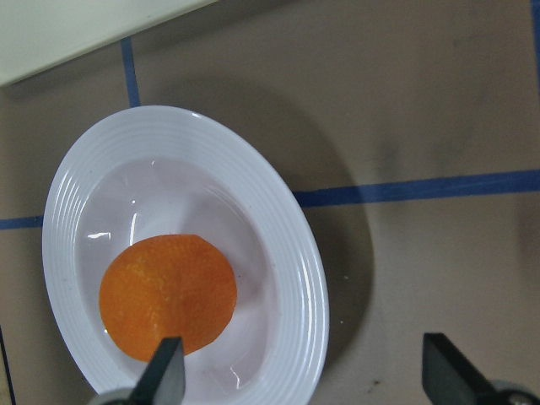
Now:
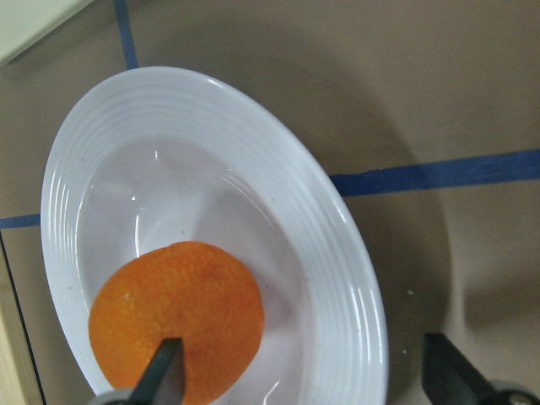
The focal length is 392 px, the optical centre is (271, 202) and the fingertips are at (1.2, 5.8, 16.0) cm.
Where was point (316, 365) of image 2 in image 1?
[277, 330]
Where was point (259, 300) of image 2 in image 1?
[234, 281]
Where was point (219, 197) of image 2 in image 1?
[203, 204]
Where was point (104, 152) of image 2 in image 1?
[109, 166]
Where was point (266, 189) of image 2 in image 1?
[245, 198]
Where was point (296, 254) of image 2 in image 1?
[265, 247]
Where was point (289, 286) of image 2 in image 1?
[257, 272]
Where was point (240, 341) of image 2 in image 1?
[219, 304]
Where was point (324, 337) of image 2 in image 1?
[284, 307]
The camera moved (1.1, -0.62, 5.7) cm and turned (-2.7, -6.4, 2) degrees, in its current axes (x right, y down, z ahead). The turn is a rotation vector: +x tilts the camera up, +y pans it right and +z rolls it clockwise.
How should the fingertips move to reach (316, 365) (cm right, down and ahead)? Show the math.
Same point in image 1: (277, 330)
Lens distortion: small
Corrected for the turn = (277, 330) rotated by (2.7, 6.4, -2) degrees = (325, 310)
Shift in y = 310 - 365 = -55 px
Pixels from centre = 310 - 202 = 108 px
Depth = (focal length · move down - pixels from centre · move ahead) / shift = (392 · (-0.62) - 108 · 5.7) / (-55) = (-243.04 - 615.6) / (-55) = -858.64 / (-55) = 15.6 cm
Right of the camera = (x - centre x) · depth / focal length = (316 - 271) · 15.6 / 392 = 1.8 cm
Down from the camera = (y - centre y) · depth / focal length = (365 - 202) · 15.6 / 392 = 6.5 cm
Offset = (right, down, depth) - fingertips = (1.8, 6.5, 15.6) - (1.2, 5.8, 16.0) = (0.6, 0.7, -0.4) cm
Would the fingertips close on that exact spot? yes
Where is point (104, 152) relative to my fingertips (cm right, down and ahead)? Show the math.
Same point in image 1: (109, 166)
Lens distortion: small
Corrected for the turn = (109, 166) rotated by (2.7, 6.4, -2) degrees = (156, 154)
Shift in x = 156 - 104 = 52 px
Pixels from centre = 156 - 271 = -115 px
Depth = (focal length · move right - pixels from centre · move ahead) / shift = (392 · 1.1 - (-115) · 5.7) / 52 = (431.2 - (-655.5)) / 52 = 1086.7 / 52 = 20.9 cm
Right of the camera = (x - centre x) · depth / focal length = (104 - 271) · 20.9 / 392 = -8.9 cm
Down from the camera = (y - centre y) · depth / focal length = (152 - 202) · 20.9 / 392 = -2.7 cm
Offset = (right, down, depth) - fingertips = (-8.9, -2.7, 20.9) - (1.2, 5.8, 16.0) = (-10.1, -8.5, 4.9) cm
Would the fingertips close on that exact spot? no
